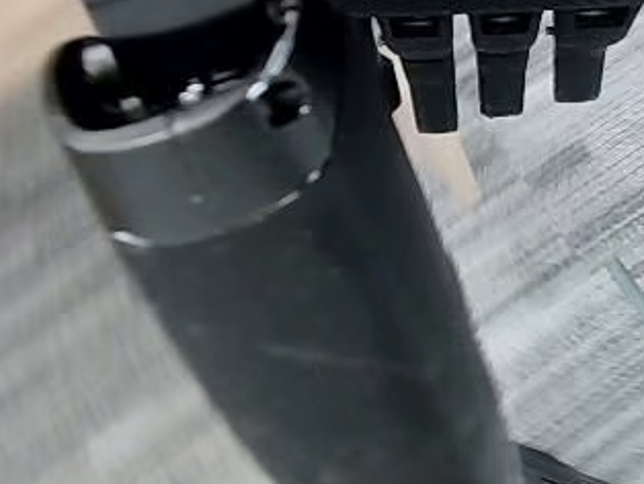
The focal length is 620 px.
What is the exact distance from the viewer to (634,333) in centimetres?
50.9

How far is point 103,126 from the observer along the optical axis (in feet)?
0.23

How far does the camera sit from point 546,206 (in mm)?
536

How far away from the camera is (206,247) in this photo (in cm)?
7.5

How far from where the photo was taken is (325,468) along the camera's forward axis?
96mm

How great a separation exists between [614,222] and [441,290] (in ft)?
1.60

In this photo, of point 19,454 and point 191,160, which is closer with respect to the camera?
point 191,160

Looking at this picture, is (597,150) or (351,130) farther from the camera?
(597,150)

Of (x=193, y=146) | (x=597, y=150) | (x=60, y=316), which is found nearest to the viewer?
(x=193, y=146)

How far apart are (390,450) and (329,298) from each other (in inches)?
1.16

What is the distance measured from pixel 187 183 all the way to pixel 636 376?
1.749ft

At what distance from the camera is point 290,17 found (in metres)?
0.07

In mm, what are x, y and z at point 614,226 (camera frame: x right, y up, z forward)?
(257, 12, 517)

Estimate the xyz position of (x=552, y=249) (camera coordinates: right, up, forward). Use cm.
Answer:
(20.5, -0.8, 53.3)

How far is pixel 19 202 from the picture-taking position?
0.71 meters

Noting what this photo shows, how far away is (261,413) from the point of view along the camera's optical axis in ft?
0.30

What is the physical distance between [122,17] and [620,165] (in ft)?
1.76

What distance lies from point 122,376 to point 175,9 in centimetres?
63.0

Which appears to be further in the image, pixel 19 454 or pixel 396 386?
pixel 19 454

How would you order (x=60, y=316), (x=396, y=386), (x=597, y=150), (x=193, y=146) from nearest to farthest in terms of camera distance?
1. (x=193, y=146)
2. (x=396, y=386)
3. (x=597, y=150)
4. (x=60, y=316)

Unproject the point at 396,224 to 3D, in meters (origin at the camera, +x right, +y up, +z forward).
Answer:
(0.010, 0.002, 0.082)

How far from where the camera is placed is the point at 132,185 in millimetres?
71

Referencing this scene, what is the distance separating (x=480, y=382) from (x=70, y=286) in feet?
2.08
